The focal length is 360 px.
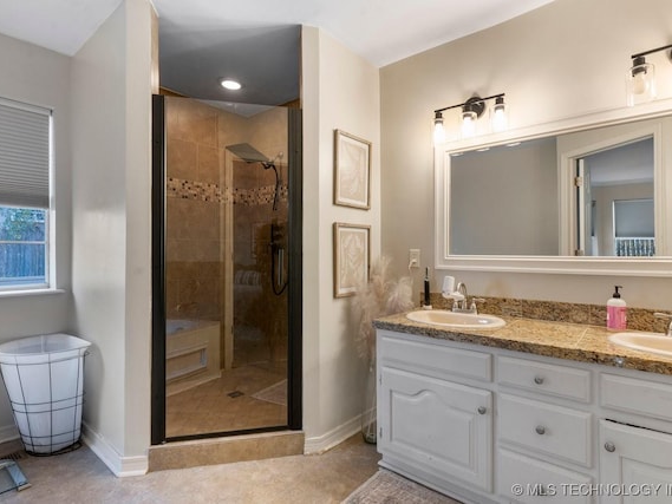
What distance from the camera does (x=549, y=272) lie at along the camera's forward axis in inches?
76.0

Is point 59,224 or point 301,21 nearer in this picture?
point 301,21

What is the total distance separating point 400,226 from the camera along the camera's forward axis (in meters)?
2.58

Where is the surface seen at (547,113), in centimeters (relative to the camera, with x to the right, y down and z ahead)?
(117, -77, 196)

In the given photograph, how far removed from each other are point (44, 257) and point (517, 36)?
3.40m

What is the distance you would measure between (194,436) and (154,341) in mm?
597

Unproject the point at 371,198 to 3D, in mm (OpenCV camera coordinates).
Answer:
(260, -384, 2606)

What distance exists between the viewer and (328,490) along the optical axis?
183 cm

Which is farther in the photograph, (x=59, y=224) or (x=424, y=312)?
(x=59, y=224)

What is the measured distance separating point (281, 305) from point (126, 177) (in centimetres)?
112

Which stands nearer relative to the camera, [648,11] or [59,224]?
[648,11]

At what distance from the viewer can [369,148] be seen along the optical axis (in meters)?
2.58

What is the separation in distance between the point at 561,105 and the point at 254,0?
69.7 inches

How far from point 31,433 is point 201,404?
95 centimetres

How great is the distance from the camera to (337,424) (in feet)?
7.64

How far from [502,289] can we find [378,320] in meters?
0.78

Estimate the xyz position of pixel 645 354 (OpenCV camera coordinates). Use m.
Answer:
(1.12, 0.37, 1.27)

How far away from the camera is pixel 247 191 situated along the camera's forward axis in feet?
7.72

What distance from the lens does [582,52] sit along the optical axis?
1.84 m

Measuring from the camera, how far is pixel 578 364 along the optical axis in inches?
54.1

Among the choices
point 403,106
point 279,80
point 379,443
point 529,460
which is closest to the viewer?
point 529,460

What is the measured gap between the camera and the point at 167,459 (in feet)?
6.65

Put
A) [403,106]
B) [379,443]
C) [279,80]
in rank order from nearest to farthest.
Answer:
[379,443] → [403,106] → [279,80]
